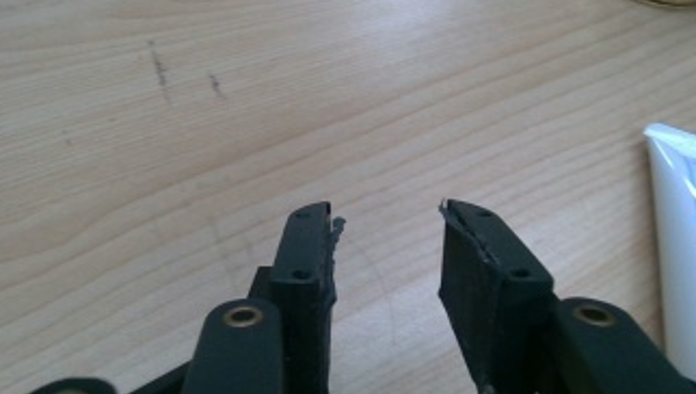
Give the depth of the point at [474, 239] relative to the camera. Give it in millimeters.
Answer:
That's 87 mm.
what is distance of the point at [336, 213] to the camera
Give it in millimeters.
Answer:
About 173 mm.
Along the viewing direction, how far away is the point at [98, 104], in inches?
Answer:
I'd say 7.7 in.
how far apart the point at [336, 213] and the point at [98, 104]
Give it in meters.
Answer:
Somewhere around 0.112 m.
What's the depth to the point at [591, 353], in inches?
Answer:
Depth: 2.5 in.
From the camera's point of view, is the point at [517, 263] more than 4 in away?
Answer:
No.
